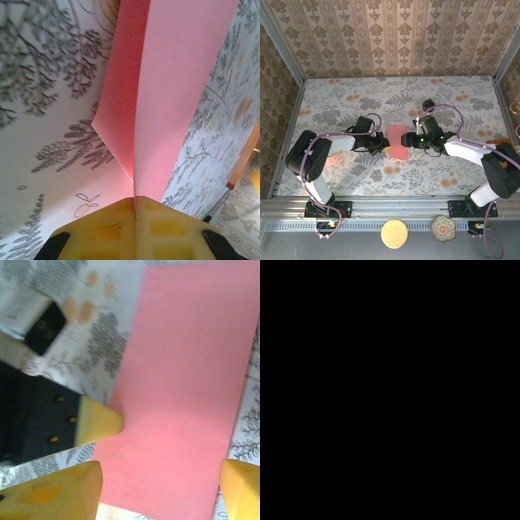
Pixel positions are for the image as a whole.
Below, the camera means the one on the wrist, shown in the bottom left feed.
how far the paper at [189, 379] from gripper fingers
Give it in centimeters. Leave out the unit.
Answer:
8.5
